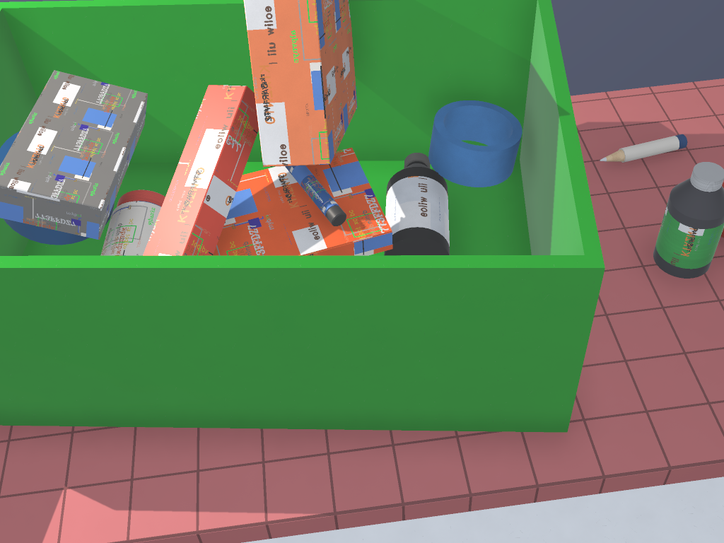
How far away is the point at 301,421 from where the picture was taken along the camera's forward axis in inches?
31.46

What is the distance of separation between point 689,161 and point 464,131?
11.14 inches

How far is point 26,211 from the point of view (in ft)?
2.452

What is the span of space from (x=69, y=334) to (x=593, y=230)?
17.03 inches

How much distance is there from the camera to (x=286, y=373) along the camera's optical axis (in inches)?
29.34

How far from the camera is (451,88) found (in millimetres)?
984

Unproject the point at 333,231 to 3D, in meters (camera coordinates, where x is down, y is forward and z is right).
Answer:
(-0.036, 0.778, -0.026)

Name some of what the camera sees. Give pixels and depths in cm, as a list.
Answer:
- box [206, 174]: 74.0 cm
- bottle [418, 209]: 90.1 cm

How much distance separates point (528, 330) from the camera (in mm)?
688

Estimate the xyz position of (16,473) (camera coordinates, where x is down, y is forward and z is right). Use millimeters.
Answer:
(185, 791, -317)

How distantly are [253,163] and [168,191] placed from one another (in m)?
0.328

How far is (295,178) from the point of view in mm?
810

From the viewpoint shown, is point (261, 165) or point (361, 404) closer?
point (361, 404)

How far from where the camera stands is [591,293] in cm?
65.2

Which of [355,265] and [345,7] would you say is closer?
[355,265]

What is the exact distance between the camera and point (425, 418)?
787 millimetres

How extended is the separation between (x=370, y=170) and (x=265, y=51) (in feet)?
1.156

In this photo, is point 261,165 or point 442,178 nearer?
point 442,178
